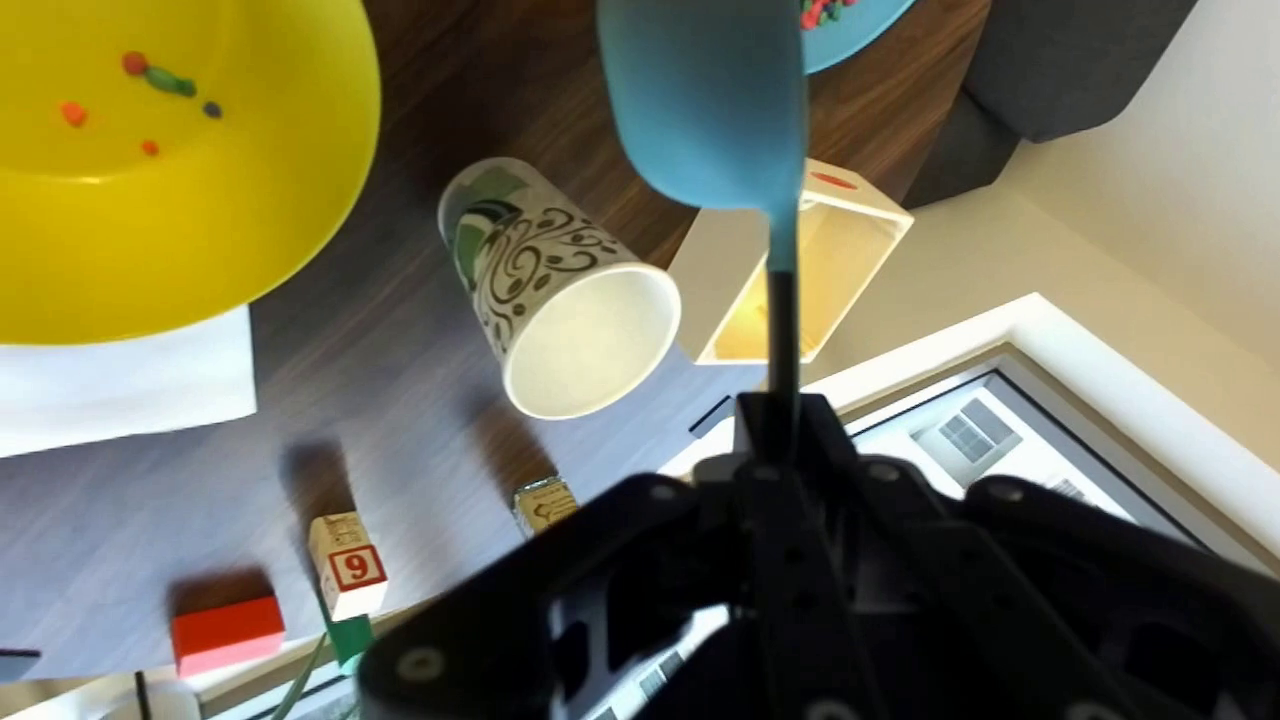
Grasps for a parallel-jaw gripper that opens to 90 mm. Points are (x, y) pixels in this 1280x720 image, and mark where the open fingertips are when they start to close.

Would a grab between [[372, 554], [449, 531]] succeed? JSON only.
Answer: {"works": false, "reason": "finger_hits_object"}

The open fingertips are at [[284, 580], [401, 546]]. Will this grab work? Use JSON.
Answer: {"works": true}

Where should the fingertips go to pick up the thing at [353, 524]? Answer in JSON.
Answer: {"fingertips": [[300, 582], [385, 557]]}

